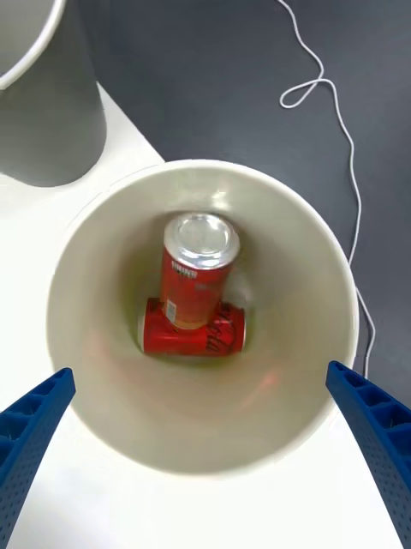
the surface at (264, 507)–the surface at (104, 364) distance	33cm
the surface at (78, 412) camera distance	22cm
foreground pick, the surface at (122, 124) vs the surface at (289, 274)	the surface at (289, 274)
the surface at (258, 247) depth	32cm
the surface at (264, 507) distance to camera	45cm
